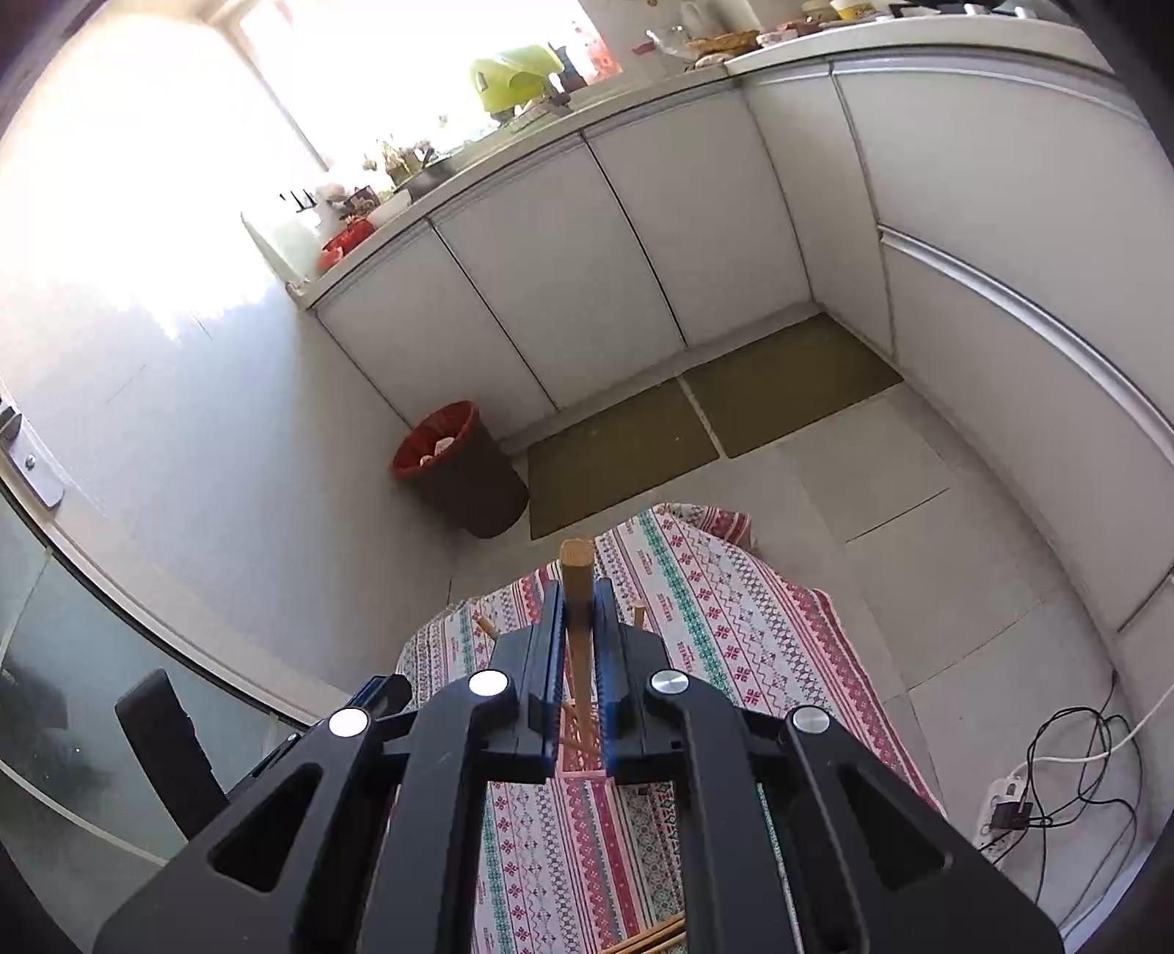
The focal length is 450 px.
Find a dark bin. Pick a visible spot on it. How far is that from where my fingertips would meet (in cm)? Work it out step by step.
Where the fingertips would meet: at (583, 609), depth ≈ 12.9 cm
Dark bin: at (470, 481), depth ≈ 107.4 cm
Forward = object depth − fingertip depth = 107.4 − 12.9 = 94.5 cm
Right of the fingertips ≈ -26.5 cm
Down from the fingertips ≈ -4.5 cm
Straight-line distance = √(forward² + right² + down²) = √(94.5² + (-26.5)² + (-4.5)²) = 98.2 cm
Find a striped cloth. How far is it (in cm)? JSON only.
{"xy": [580, 869], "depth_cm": 34.1}
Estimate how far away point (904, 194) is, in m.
0.464
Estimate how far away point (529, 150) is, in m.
0.790
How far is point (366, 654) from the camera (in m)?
0.758
